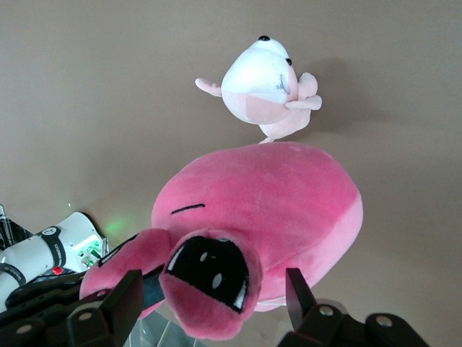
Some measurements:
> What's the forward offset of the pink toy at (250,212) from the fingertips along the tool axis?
0.020 metres from the fingertips.
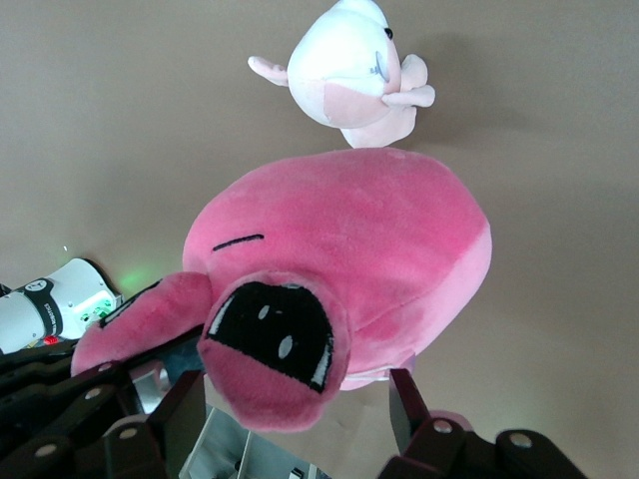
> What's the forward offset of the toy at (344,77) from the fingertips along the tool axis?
0.179 metres from the fingertips.
